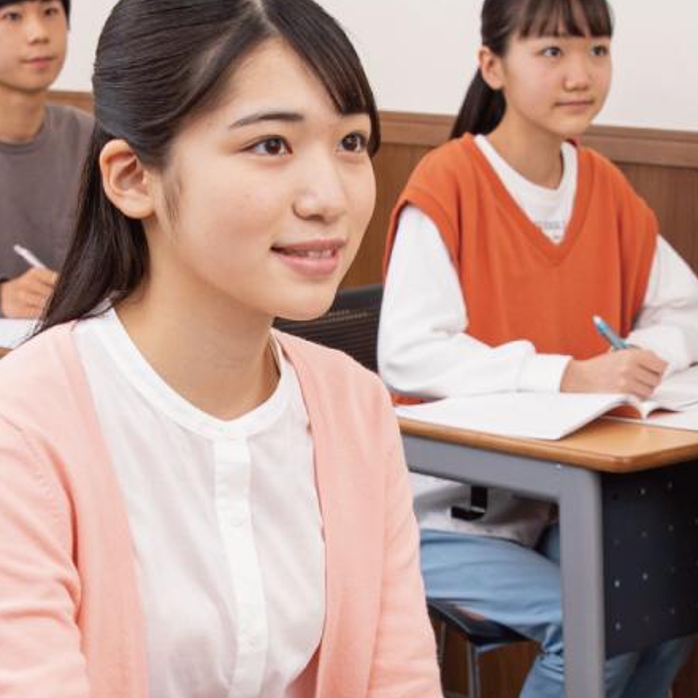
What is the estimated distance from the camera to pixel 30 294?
351 centimetres

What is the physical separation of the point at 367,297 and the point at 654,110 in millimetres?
699

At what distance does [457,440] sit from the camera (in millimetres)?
2664

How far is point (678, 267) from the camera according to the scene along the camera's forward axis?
3279 mm

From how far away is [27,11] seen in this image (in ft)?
12.5

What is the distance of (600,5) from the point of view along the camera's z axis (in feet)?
10.3

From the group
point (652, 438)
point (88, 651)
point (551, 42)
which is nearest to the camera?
point (88, 651)

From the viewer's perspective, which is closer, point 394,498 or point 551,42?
point 394,498

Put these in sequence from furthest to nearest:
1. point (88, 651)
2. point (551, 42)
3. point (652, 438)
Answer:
point (551, 42) → point (652, 438) → point (88, 651)

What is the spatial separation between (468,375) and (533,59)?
0.55 m

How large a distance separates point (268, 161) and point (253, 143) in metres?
0.02

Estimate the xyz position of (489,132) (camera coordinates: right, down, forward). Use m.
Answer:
(0.24, -0.37, 3.29)

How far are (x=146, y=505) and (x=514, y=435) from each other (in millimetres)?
1274

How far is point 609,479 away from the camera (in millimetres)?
2576

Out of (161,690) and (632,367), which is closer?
(161,690)

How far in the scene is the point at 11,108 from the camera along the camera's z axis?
12.5 ft

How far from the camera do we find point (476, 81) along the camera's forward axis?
3281 millimetres

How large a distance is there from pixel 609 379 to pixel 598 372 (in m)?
0.03

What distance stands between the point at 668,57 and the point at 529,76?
45 cm

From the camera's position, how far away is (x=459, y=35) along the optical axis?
3.76 meters

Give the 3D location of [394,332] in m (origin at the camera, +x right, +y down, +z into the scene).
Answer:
(0.07, -0.03, 2.98)

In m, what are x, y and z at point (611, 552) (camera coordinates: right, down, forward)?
(0.35, 0.27, 2.59)
